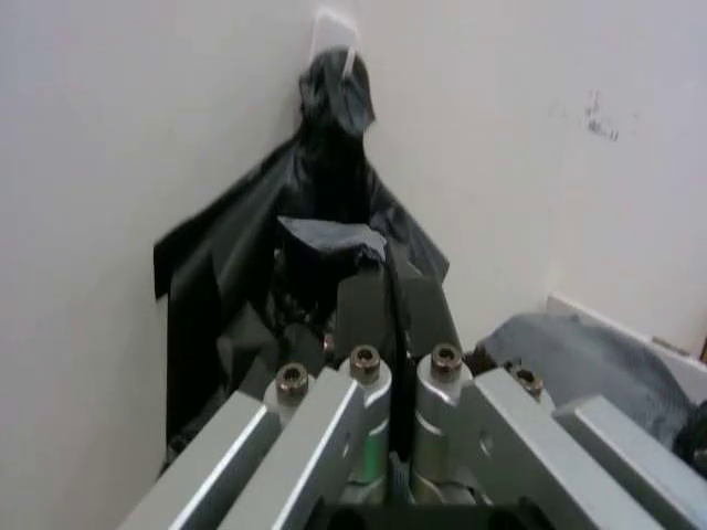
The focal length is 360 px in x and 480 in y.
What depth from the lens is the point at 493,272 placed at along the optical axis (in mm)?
585

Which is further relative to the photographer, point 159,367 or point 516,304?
point 516,304

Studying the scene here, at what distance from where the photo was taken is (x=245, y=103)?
13.30 inches

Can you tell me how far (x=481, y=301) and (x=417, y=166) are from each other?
0.228 meters

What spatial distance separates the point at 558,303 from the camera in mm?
660

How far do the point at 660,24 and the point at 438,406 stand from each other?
0.896 meters

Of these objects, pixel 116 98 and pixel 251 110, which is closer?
pixel 116 98

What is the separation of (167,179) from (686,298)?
1402 millimetres

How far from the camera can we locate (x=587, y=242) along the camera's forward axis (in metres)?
0.715

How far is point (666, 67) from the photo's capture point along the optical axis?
0.724 m

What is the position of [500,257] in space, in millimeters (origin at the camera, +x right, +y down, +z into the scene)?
(242, -14, 588)

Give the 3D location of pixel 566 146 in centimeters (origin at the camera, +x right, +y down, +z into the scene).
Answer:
(36.5, -15.8, 61.2)

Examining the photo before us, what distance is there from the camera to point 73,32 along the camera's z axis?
26.5 centimetres

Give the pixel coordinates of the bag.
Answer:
(320,254)

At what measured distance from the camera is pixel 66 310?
30.0cm

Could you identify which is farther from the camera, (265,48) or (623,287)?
(623,287)

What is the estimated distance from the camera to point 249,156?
349 millimetres

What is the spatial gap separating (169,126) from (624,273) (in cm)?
95.6
